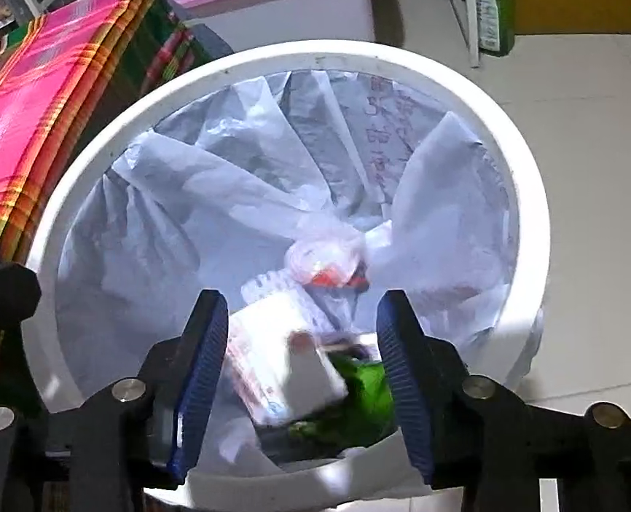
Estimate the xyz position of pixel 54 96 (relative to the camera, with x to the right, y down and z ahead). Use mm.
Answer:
(-168, -98, 240)

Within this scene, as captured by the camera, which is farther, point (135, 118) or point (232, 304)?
point (232, 304)

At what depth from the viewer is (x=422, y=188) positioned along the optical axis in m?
0.252

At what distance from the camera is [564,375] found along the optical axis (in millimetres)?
556

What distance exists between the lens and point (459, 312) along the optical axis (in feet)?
0.641

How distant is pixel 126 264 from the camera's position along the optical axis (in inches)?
9.83

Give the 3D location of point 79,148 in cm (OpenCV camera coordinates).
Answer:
(-14.4, -6.2, 24.1)

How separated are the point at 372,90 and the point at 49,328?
0.213 meters

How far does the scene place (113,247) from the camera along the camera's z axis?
24.3 centimetres

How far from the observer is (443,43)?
985 millimetres

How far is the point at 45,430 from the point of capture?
7.0cm

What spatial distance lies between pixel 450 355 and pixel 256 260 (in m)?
0.239

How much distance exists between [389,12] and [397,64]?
107.0 centimetres

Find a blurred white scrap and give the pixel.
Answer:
[313, 377]

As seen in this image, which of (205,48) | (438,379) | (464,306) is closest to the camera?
(438,379)

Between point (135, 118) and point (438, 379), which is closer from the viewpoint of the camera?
point (438, 379)

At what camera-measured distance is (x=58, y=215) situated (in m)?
0.210

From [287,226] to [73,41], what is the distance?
0.225 meters
